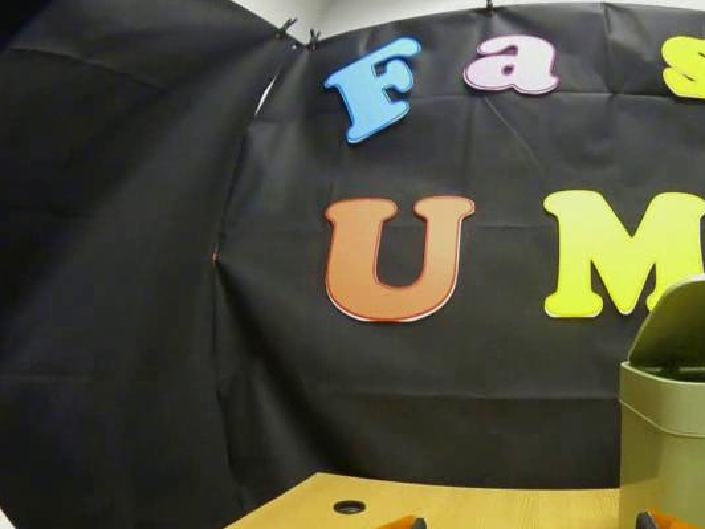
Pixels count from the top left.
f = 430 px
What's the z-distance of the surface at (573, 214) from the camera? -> 28.0 in from the camera.
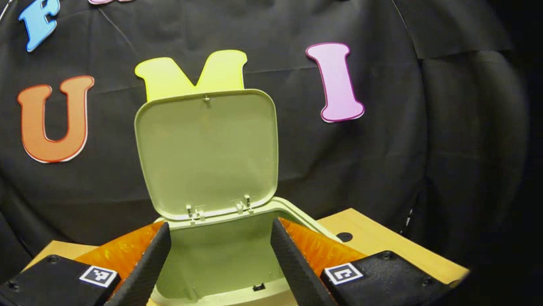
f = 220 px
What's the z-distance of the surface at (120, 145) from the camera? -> 18.1 in from the camera.
